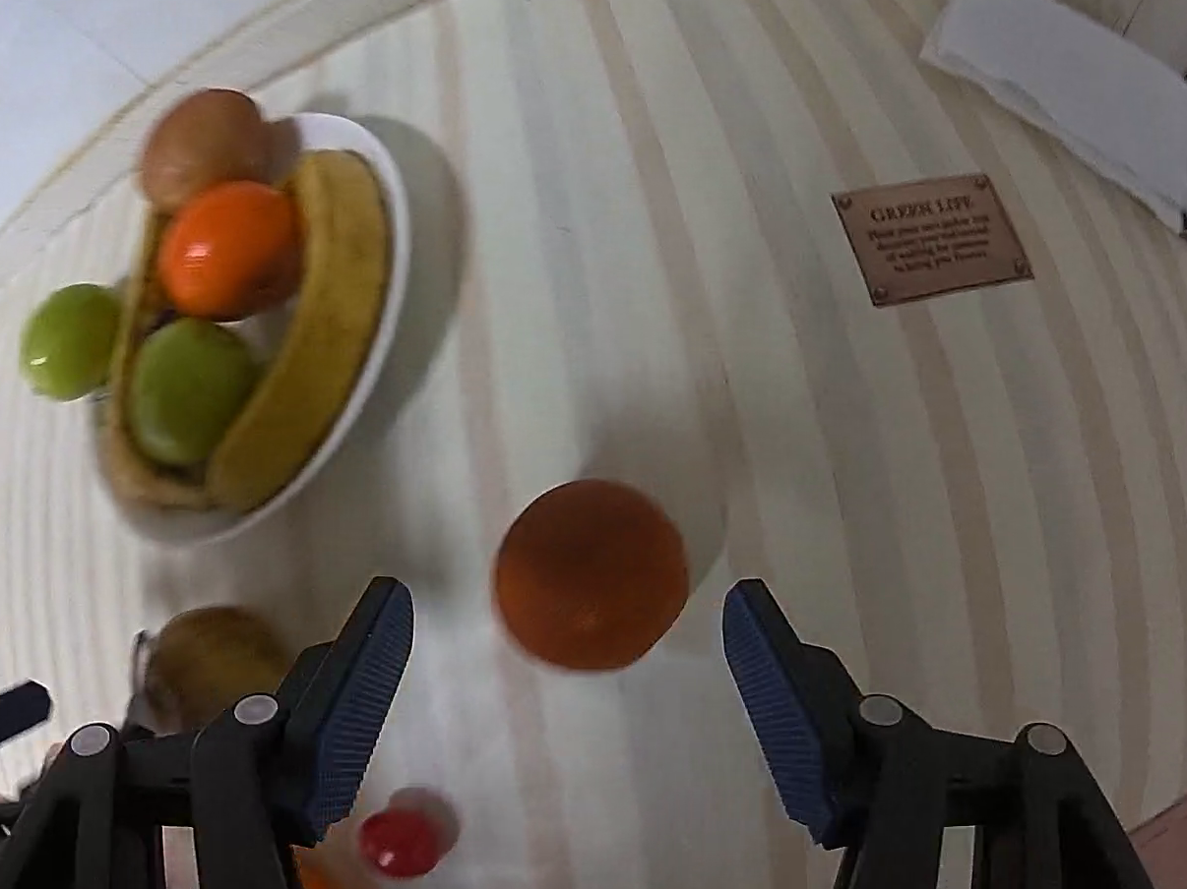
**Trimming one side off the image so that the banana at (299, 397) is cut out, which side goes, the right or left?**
left

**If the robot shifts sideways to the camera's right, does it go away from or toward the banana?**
away from

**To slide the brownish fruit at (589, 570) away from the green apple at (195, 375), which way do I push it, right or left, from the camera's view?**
right

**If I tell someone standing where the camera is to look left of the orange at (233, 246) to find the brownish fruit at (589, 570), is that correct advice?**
no

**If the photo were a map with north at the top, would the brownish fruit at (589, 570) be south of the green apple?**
yes

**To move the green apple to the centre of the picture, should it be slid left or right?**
right

